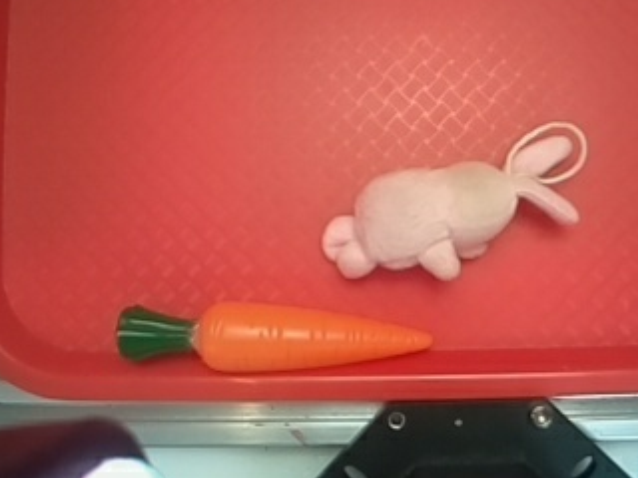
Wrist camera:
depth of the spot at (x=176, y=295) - 11.5 inches
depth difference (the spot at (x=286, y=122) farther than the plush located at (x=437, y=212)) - 1.7 inches
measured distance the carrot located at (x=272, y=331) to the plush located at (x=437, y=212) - 3.2 inches
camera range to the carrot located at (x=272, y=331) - 10.4 inches
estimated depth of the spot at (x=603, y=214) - 10.7 inches
